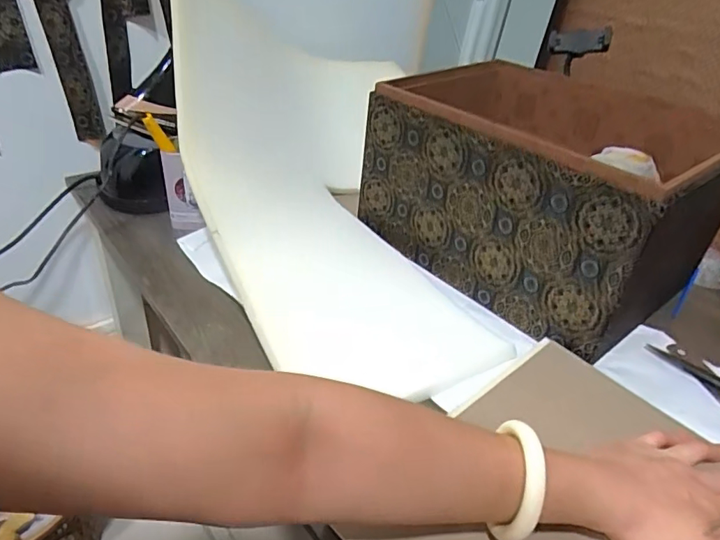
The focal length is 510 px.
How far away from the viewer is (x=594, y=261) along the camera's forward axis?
20.28 inches

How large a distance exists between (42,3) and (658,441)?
87.1cm

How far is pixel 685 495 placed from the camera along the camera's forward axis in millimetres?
402

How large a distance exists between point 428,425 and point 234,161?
121.3 centimetres

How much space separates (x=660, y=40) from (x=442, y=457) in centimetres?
73.4

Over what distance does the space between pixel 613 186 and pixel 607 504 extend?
269 mm

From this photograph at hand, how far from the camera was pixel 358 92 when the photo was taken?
1.118 meters

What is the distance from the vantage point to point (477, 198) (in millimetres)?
592

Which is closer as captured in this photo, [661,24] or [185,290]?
[185,290]

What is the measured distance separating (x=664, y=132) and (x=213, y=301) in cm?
58.4

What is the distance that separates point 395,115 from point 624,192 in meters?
0.274

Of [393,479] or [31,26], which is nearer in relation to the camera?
[393,479]

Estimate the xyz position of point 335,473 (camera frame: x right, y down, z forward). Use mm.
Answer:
(-15, 119, 301)

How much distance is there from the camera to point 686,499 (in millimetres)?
400

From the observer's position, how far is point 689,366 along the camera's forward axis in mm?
593

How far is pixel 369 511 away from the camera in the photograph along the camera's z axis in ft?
1.026

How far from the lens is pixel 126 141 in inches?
28.42

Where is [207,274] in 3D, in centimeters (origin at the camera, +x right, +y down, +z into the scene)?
(-19.4, 0.6, 63.9)

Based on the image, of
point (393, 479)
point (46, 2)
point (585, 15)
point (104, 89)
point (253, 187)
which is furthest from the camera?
point (253, 187)

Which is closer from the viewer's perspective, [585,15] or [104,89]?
[104,89]

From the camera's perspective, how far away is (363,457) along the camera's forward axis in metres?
0.309

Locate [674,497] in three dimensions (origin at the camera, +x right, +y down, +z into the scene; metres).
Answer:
(0.229, 0.166, 0.397)

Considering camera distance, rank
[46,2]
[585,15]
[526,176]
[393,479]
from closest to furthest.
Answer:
[393,479]
[526,176]
[46,2]
[585,15]
